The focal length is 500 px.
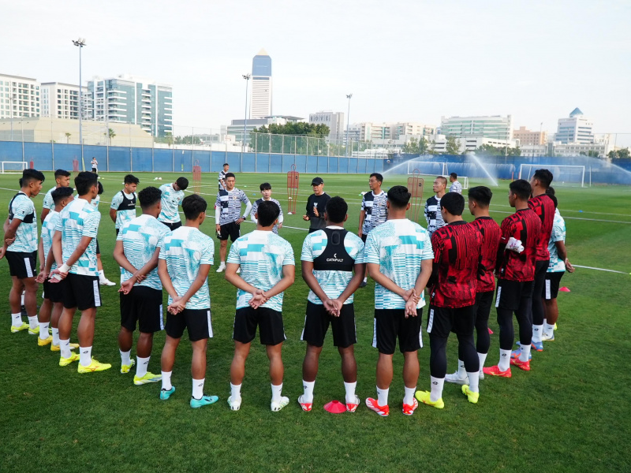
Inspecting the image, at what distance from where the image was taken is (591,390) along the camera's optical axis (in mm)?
5820

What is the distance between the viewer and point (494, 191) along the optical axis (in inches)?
1667

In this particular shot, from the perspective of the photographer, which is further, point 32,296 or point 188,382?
point 32,296

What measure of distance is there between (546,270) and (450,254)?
279 centimetres

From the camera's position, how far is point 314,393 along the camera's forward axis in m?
5.47

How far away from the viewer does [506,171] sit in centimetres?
6855

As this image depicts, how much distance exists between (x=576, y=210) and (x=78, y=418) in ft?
87.7

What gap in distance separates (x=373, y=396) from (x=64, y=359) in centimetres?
368

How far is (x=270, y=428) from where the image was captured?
15.4 feet

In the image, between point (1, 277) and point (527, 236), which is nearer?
point (527, 236)

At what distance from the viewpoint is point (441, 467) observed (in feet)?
13.9

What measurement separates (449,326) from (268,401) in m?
2.02

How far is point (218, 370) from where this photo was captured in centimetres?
604

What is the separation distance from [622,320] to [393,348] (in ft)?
18.4

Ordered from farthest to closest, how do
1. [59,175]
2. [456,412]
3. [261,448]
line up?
1. [59,175]
2. [456,412]
3. [261,448]

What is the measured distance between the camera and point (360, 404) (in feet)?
17.3

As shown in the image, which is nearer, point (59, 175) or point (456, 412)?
point (456, 412)

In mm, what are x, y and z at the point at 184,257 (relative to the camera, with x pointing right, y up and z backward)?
(-1261, -202, -4830)

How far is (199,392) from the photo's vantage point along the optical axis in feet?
16.7

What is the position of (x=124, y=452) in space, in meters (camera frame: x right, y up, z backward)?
(-1.62, -1.83, -4.22)

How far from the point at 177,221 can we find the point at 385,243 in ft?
22.4

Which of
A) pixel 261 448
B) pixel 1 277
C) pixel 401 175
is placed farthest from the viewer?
pixel 401 175

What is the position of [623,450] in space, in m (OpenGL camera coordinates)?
(2.76, -1.92, -4.60)
